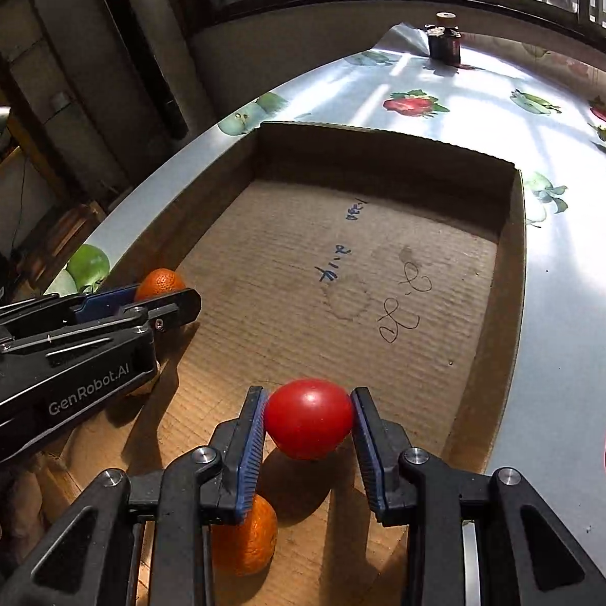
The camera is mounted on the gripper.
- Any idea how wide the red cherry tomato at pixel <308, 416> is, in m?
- I'd estimate 0.031 metres.
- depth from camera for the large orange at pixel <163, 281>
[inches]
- Roughly 6.1 inches from the viewpoint.
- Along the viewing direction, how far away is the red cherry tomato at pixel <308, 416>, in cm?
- 10.1 centimetres, roughly.
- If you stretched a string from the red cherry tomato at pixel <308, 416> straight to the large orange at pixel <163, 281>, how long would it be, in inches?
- I get 4.2 inches.
